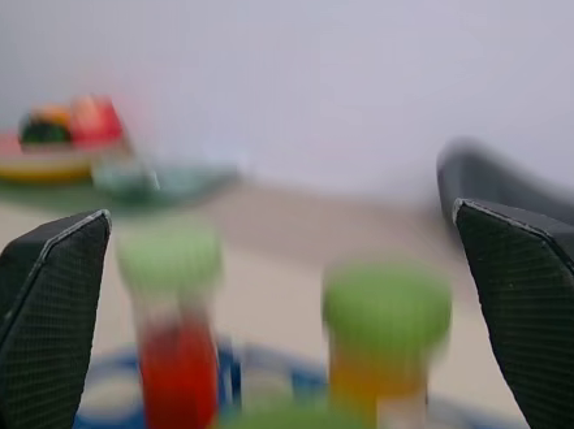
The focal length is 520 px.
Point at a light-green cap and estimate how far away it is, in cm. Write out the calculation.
Pixel: (385, 310)
Opposite edges: (323, 310), (451, 310)
Size in pixels = 451 - 323 = 128 px
True size ≈ 3.1 cm
Depth = focal length · true size / size in pixels = 520 · 3.1 / 128 = 12.6 cm
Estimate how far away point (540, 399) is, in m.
0.073
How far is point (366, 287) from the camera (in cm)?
13.1
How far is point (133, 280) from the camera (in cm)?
15.8
